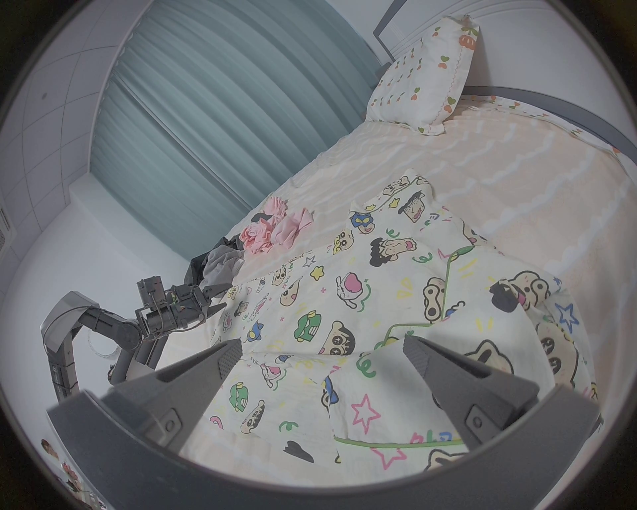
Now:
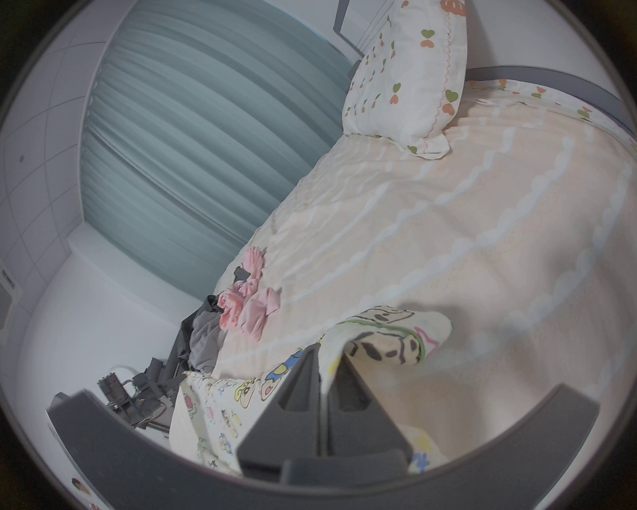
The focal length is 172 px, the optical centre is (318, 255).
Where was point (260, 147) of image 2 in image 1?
[284, 121]
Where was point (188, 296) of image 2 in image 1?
[180, 257]
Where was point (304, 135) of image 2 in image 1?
[325, 117]
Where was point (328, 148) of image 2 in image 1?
[347, 130]
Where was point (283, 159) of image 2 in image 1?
[303, 135]
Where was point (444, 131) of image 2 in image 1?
[443, 122]
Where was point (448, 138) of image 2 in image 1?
[445, 126]
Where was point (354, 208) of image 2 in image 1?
[377, 159]
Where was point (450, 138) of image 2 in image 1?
[446, 126]
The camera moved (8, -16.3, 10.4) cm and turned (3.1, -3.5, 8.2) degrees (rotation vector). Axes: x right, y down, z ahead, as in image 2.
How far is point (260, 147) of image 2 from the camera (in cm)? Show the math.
In image 1: (284, 121)
Lens distortion: too large to triangulate
Estimated depth: about 109.7 cm
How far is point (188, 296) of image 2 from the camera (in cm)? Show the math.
In image 1: (180, 257)
Lens distortion: too large to triangulate
Estimated depth: about 225.9 cm
